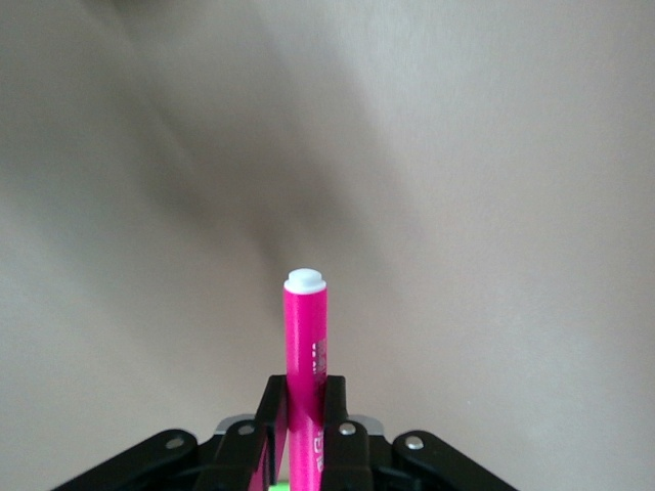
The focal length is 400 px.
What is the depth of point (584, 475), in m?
0.423
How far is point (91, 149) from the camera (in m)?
0.283
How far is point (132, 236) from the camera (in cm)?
31.2
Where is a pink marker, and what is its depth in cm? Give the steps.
Location: (305, 288)
Edge pixels: (287, 380), (325, 380)
Size in pixels = 325 - 287 = 38 px
Physical size ≈ 1.4 cm
Depth = focal length * physical size / size in pixels = 400 * 1.4 / 38 = 14.7 cm
